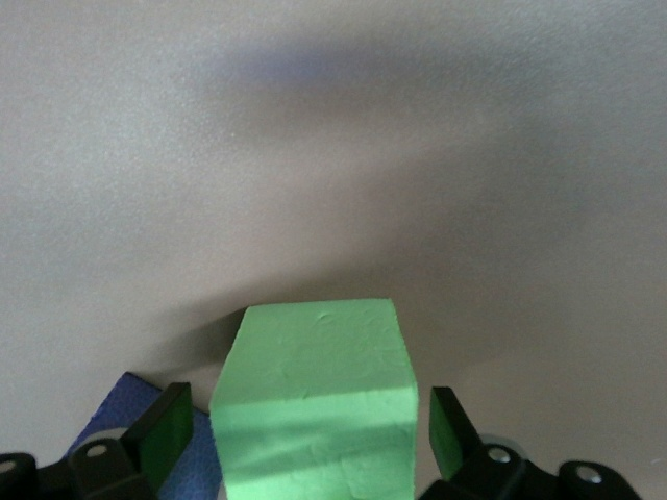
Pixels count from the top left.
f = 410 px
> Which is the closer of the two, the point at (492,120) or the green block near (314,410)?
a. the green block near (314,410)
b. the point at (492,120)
a
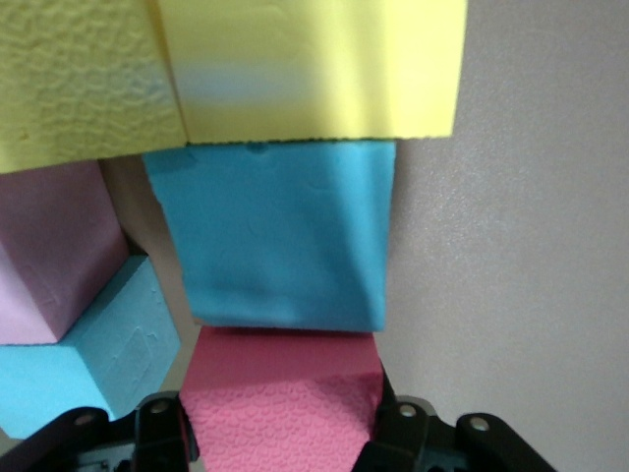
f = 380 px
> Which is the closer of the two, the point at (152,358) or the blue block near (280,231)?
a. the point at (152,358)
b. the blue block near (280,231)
b
